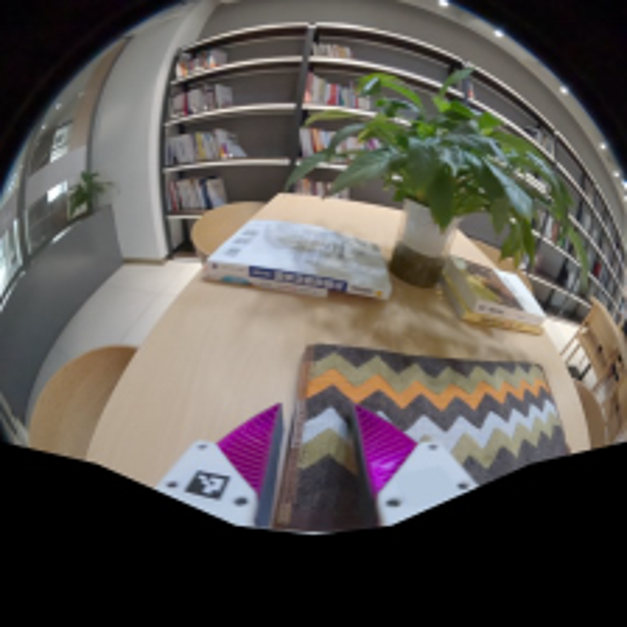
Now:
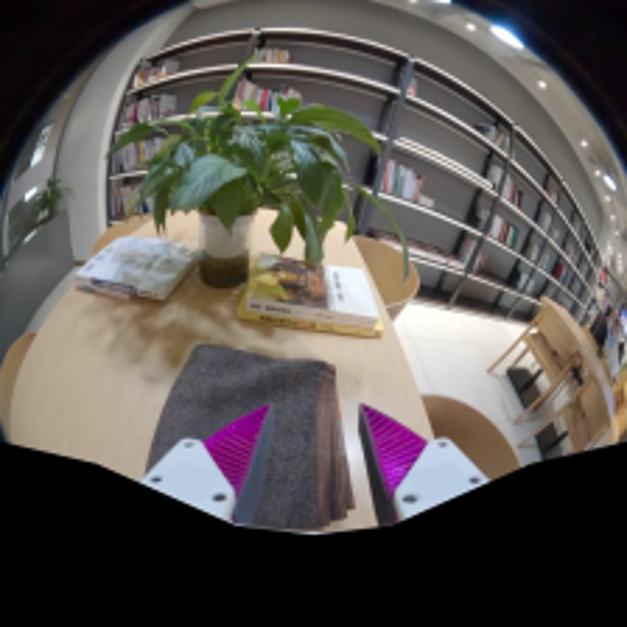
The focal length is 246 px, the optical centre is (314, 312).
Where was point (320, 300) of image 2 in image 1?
[515, 303]
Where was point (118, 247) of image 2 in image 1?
[265, 231]
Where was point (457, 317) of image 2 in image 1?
hidden
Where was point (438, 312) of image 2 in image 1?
hidden
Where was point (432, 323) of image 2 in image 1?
hidden
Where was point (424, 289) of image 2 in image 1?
hidden
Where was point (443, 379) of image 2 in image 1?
hidden
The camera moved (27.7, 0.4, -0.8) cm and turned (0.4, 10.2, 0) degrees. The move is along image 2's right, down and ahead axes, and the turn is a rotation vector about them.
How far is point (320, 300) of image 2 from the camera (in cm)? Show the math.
Same point in image 1: (515, 303)
Lens distortion: too large to triangulate
Depth ≈ 37.8 cm
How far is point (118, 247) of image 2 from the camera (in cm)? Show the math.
Same point in image 1: (265, 231)
Lens distortion: too large to triangulate
Depth ≈ 39.4 cm
